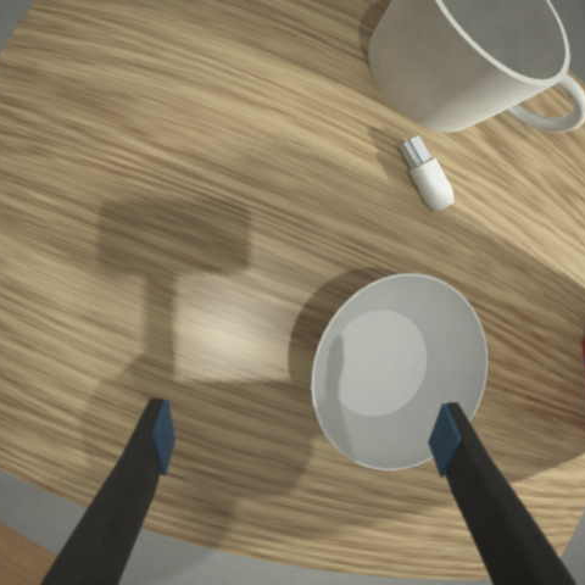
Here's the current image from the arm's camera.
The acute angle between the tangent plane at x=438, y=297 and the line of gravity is 26°.
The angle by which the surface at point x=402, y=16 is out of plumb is 2°.
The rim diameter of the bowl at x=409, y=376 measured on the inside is 0.088 metres.
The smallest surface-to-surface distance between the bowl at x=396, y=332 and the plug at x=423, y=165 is 0.053 metres.
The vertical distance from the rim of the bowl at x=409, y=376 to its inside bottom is 0.031 metres.
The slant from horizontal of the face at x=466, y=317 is 68°.
